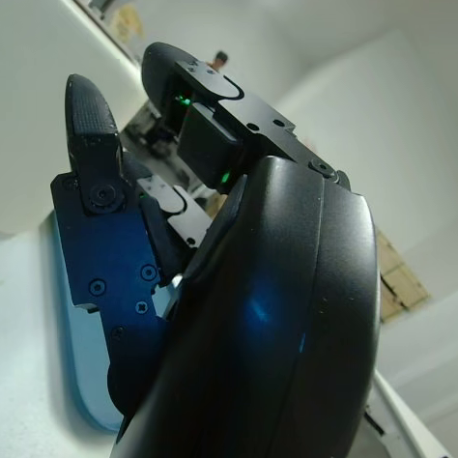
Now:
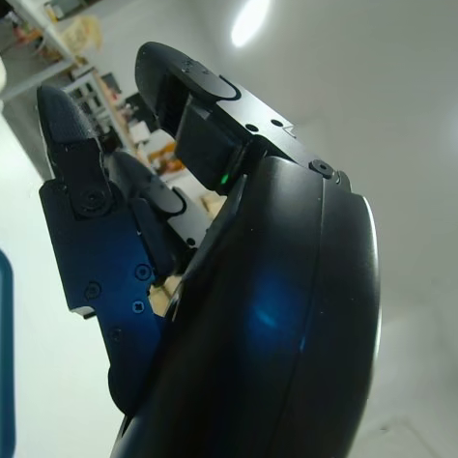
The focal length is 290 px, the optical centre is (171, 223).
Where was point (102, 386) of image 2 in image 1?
hidden
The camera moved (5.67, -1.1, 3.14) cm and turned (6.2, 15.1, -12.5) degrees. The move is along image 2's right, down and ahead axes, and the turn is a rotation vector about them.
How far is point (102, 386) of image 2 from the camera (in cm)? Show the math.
Same point in image 1: hidden, so can't triangulate
Estimated depth ≈ 47.4 cm
